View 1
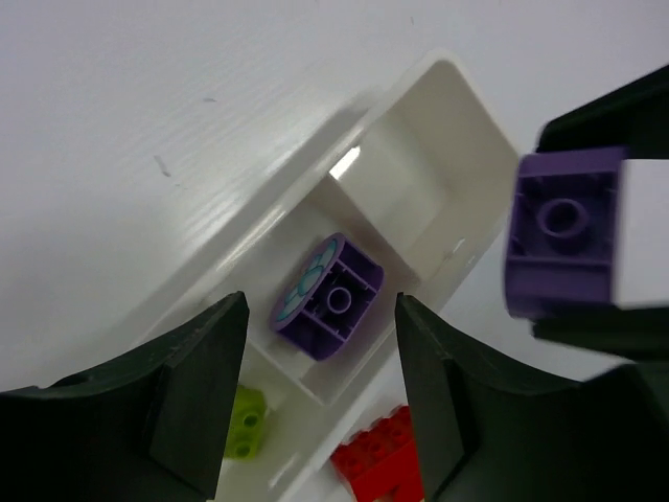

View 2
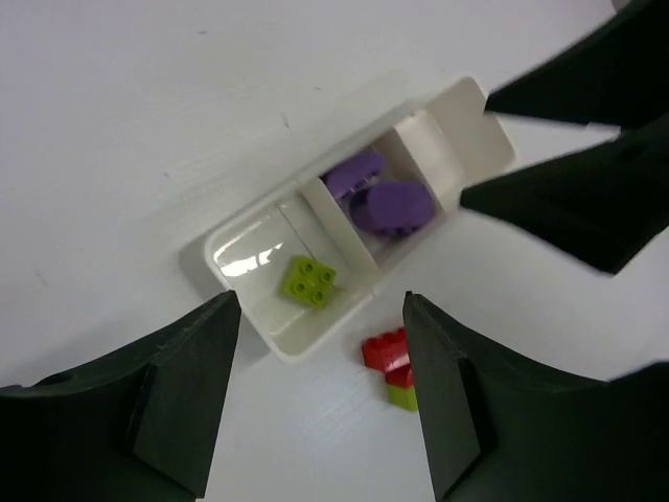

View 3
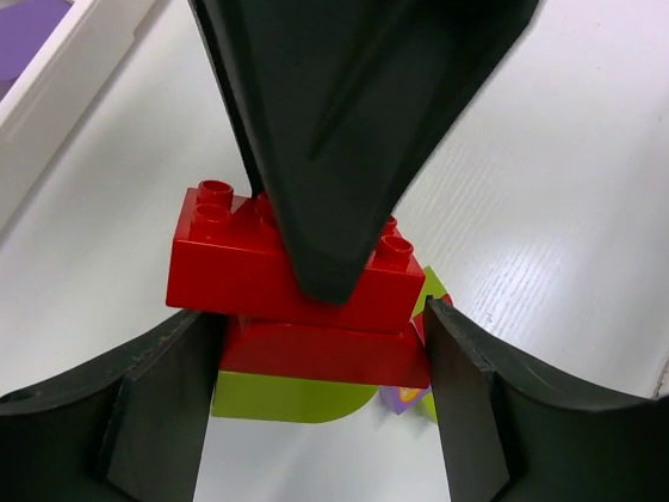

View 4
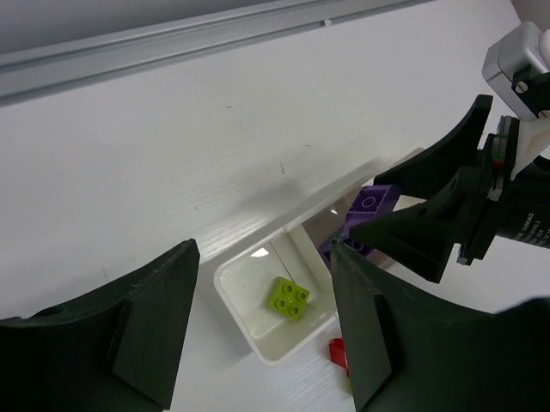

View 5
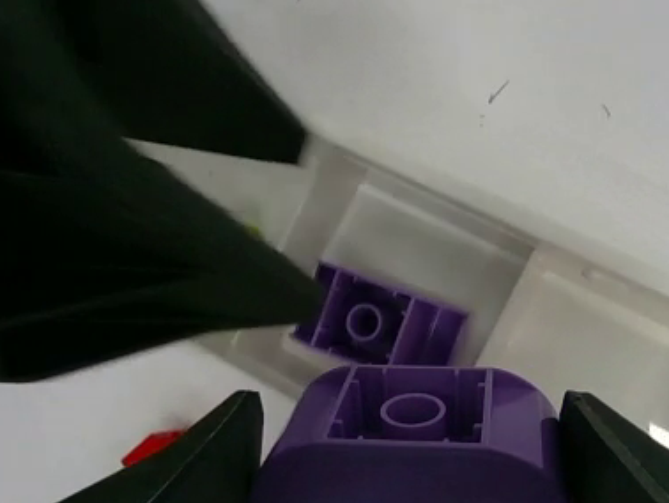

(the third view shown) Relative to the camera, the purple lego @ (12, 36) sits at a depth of 250 millimeters.
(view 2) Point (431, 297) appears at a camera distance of 383 millimeters.
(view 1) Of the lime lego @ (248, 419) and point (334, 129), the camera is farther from point (334, 129).
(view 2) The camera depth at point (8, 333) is 244 millimeters.
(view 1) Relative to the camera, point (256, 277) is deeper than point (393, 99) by 32 millimeters.
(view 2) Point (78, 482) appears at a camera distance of 64 millimeters.
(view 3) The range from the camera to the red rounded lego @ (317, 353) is 128 millimeters.
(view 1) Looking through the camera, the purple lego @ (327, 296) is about 207 millimeters away.
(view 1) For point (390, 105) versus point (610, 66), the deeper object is point (610, 66).
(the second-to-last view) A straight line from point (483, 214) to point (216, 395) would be 276 millimeters long.
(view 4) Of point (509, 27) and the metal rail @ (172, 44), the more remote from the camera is point (509, 27).
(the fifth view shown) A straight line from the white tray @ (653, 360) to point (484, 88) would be 130 millimeters long.
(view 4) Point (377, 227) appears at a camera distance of 270 millimeters.
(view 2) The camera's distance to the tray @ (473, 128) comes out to 377 millimeters.
